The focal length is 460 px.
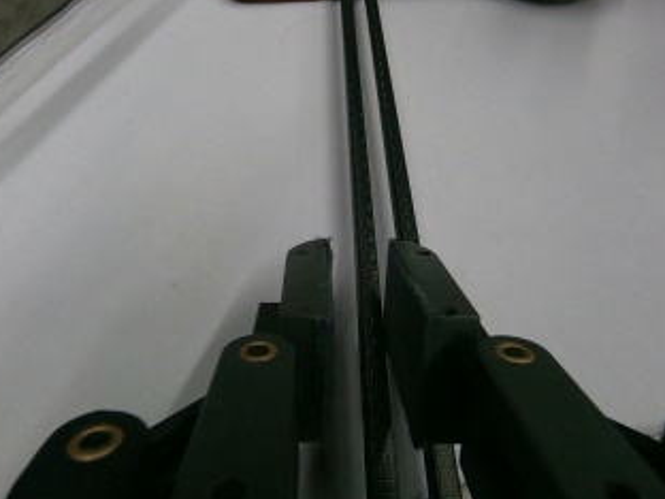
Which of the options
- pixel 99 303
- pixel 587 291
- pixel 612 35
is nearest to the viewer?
pixel 99 303

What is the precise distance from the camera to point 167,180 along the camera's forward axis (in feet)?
0.437

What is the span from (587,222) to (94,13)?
184 mm

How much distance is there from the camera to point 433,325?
72 millimetres

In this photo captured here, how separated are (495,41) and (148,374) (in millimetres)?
179

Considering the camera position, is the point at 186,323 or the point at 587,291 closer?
the point at 186,323

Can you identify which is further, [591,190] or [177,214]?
[591,190]

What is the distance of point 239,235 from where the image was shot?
5.02 inches

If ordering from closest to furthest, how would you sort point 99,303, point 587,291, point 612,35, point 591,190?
point 99,303 < point 587,291 < point 591,190 < point 612,35

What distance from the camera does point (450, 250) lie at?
0.135m

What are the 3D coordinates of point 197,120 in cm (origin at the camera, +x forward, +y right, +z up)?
(14.6, -4.3, 4.1)

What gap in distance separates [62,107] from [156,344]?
0.279 ft

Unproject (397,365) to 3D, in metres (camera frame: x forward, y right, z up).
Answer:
(0.086, 0.012, -0.021)

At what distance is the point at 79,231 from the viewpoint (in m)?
0.121

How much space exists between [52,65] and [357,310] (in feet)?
0.428

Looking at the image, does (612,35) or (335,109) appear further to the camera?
(612,35)

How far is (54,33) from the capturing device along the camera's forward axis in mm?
156

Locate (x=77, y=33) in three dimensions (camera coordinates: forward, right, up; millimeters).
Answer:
(158, -89, 76)

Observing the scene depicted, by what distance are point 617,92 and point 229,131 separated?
0.152 m

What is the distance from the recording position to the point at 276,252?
127 millimetres

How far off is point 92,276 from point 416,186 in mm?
96

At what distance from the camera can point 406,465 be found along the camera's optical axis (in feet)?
0.281

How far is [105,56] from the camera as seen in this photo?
15.4cm
